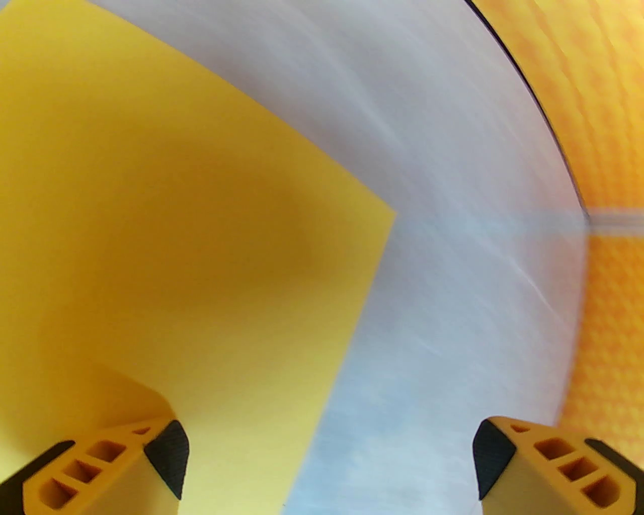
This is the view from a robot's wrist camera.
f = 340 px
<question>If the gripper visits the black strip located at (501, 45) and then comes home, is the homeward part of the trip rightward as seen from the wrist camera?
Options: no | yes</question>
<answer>no</answer>
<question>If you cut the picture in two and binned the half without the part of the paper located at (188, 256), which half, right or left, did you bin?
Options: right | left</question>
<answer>right</answer>
